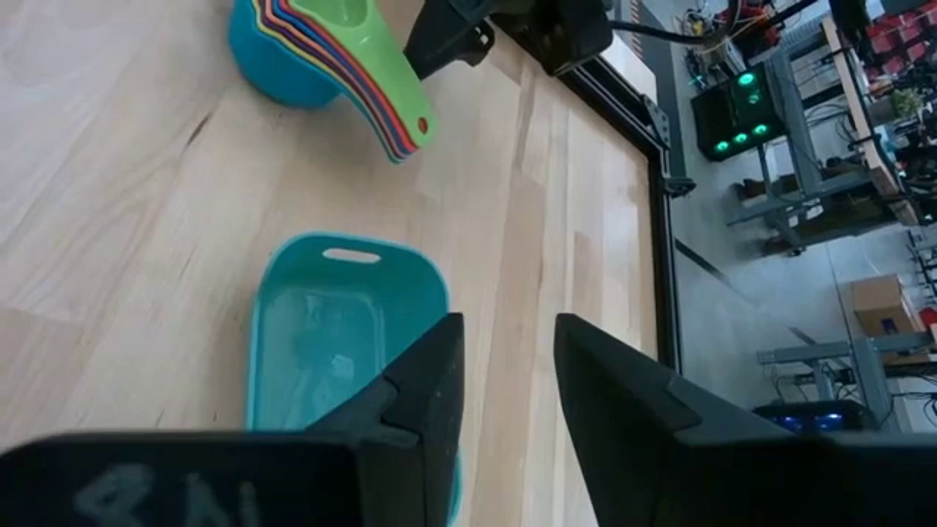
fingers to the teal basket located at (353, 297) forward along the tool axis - 17.9 cm
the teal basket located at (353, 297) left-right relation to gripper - Left
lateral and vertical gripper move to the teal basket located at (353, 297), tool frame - 8.5 cm to the left, 7.2 cm down
